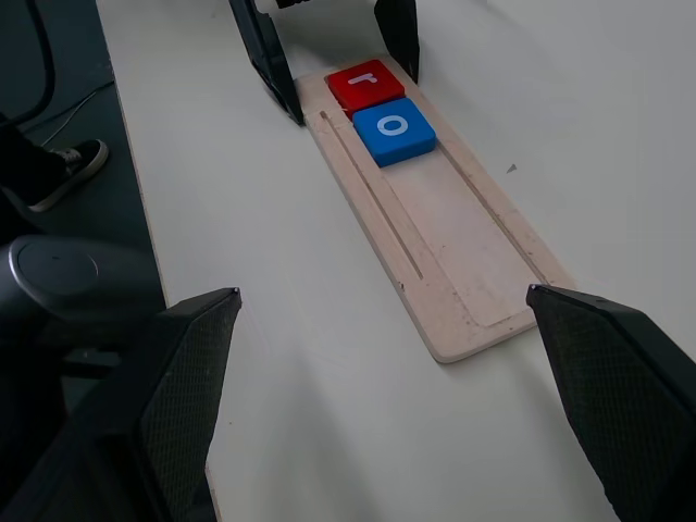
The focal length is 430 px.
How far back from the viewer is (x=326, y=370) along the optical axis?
0.16 metres

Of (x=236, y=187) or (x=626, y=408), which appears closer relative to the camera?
(x=626, y=408)

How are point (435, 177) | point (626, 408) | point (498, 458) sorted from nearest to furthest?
point (626, 408) → point (498, 458) → point (435, 177)

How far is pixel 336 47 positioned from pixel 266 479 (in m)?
0.23

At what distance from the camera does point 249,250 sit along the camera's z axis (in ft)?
0.61

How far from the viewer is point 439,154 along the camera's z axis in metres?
0.20

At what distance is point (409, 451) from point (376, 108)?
0.16 meters

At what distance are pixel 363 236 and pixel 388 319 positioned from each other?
0.04 metres

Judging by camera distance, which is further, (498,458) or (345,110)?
(345,110)

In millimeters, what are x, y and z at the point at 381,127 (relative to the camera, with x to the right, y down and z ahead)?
(18, -63, 204)

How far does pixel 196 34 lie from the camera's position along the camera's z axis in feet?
0.89

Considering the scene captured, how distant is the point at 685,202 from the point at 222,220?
0.20 m

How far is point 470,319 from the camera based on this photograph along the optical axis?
0.522ft

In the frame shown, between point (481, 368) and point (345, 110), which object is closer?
point (481, 368)

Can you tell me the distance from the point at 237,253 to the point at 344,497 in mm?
103

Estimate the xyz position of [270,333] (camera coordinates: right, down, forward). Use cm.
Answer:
(-2.8, 2.8, 16.6)

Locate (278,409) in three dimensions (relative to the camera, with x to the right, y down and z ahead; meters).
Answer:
(-0.023, 0.053, 0.152)

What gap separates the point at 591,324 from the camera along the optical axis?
0.08 meters

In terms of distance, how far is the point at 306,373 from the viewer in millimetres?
158

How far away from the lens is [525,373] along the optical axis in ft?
0.50

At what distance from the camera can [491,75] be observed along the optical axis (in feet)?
0.73

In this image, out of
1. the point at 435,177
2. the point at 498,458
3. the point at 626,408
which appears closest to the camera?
the point at 626,408

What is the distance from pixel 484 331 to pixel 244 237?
107mm
